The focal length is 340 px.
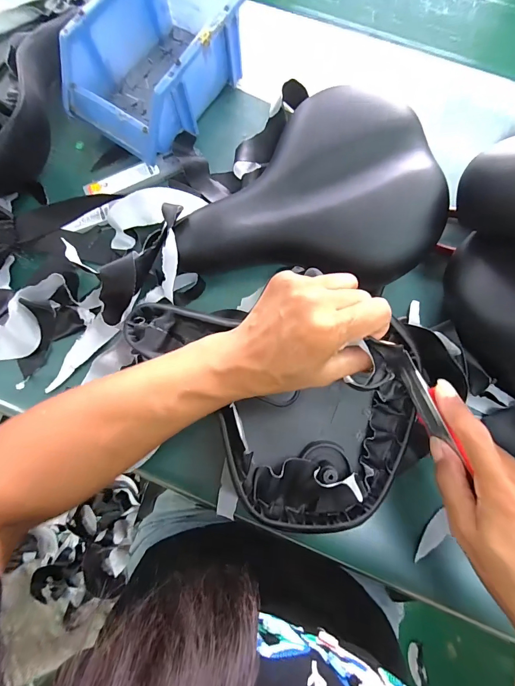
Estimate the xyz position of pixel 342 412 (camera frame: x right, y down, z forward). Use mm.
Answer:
(70, 56, 281)

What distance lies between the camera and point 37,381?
32.6 cm

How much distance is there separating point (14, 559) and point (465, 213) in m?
0.973

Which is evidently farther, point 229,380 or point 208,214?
point 208,214

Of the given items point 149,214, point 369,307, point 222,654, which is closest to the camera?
point 222,654

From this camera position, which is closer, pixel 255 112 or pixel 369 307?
pixel 369 307

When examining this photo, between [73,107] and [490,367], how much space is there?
47.6cm

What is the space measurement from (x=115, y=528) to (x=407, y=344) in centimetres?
67.5

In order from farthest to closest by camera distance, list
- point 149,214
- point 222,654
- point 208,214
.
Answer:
1. point 149,214
2. point 208,214
3. point 222,654

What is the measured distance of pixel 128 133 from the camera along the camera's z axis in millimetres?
328

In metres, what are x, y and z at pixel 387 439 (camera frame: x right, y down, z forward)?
(0.105, 0.077, 0.279)

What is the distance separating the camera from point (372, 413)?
0.281m

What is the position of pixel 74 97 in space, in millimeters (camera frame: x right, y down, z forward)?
(-185, -250, 339)

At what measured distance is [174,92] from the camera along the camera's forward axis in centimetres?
30.4

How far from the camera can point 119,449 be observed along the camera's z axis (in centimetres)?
23.1

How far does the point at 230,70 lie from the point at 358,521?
0.449 metres

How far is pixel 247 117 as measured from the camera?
388 mm

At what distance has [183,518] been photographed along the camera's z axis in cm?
44.3

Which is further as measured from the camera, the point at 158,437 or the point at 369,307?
the point at 158,437

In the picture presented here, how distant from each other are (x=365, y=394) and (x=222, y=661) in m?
0.192

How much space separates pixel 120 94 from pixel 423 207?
35.2 centimetres

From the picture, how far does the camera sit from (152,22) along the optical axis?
36.5cm

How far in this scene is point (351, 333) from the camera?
0.668 ft
